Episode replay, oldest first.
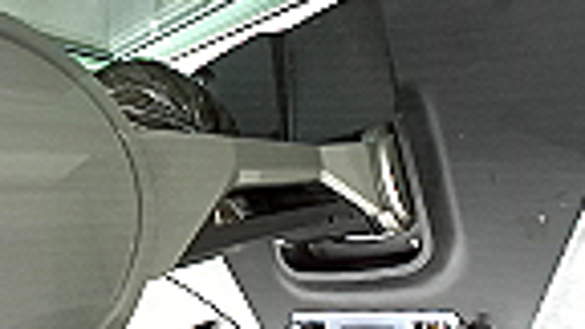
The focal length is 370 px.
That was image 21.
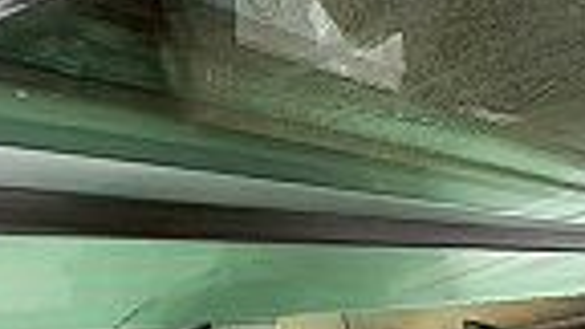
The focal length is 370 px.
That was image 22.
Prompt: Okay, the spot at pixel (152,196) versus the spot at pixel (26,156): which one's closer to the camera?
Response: the spot at pixel (26,156)

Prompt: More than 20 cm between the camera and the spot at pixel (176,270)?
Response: no

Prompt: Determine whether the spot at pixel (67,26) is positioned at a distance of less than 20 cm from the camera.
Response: yes

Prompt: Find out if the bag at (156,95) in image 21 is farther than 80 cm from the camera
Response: no

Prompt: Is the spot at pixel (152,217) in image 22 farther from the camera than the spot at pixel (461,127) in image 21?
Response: no

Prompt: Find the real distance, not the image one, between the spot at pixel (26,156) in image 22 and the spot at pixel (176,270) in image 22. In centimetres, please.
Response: approximately 7.2 cm

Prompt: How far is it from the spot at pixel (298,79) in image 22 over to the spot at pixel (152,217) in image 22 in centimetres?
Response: approximately 9.1 cm

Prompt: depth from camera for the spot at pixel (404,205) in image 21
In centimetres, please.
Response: approximately 40.0 cm

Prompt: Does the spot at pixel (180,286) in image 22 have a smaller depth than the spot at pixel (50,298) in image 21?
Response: no

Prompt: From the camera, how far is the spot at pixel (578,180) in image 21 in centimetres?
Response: approximately 37.8 cm

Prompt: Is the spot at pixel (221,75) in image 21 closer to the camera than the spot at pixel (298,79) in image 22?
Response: no

